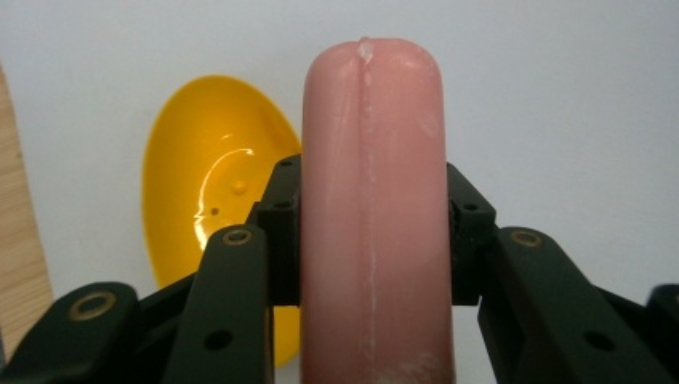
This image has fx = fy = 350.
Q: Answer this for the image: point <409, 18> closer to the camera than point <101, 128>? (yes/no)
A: no
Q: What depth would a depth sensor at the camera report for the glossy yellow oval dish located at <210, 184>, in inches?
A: 6.8 in
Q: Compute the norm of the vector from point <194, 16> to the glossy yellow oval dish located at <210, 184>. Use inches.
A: 5.4 in
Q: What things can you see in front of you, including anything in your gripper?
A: pink rounded bar, yellow oval object, white surface
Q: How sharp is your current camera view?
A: The view is somewhat soft and grainy, though the main shapes are still clear.
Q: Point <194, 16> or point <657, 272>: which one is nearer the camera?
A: point <657, 272>
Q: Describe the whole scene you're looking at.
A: Dark gripper jaws reach in from the bottom, on either side of a pink, round-ended bar with a seam running along it. Partly behind the bar and the left jaw is a glossy yellow oval object that looks like a shallow dish. The background is a plain white surface, with a strip of light wood showing at the left edge.
